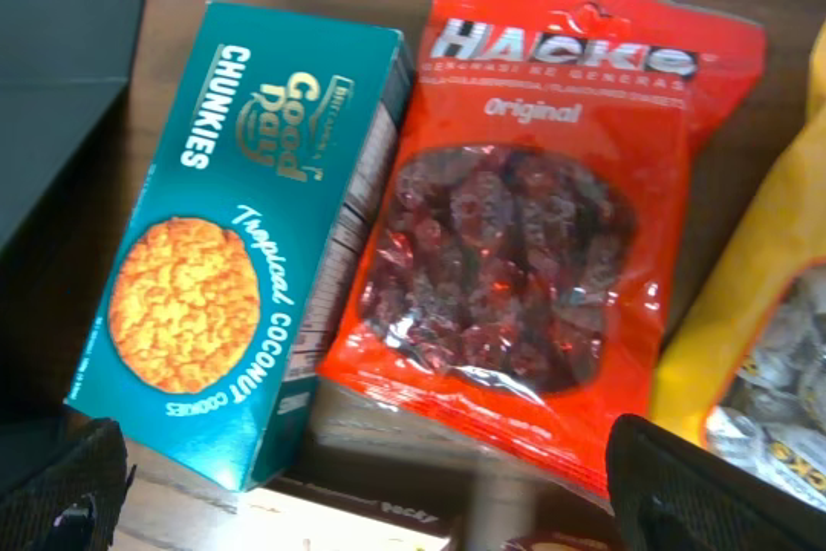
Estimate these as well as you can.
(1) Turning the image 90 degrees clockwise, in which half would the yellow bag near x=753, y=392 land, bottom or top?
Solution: Bottom
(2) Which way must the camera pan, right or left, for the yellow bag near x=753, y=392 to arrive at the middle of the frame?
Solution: Right
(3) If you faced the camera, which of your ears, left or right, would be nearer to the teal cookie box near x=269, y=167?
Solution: Right
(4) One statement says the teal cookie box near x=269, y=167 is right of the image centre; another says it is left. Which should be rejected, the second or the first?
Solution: The first
